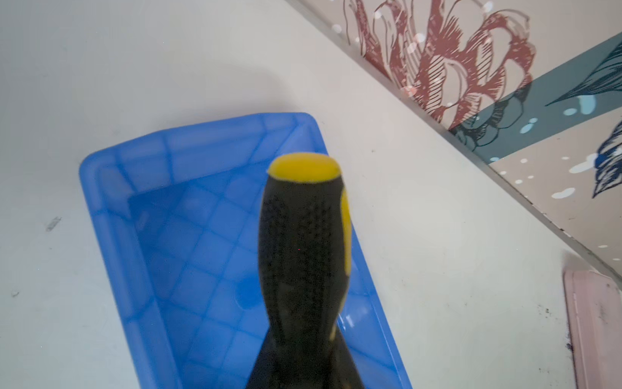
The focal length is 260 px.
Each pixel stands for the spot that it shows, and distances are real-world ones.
- How far is point (504, 118) to point (553, 174)? Reply in plain English.
- The distance is about 12.7 cm.
- How far off is point (153, 106) from whoever took this picture? Reply in plain English.
- It's roughly 18.6 cm from the lens.
- Is point (431, 358) farther from the camera than point (504, 118)? (Y/N)
- N
- How far does point (447, 360) lie from the point of view of this shot? Reply in plain English.
- Somewhere near 26.5 cm.
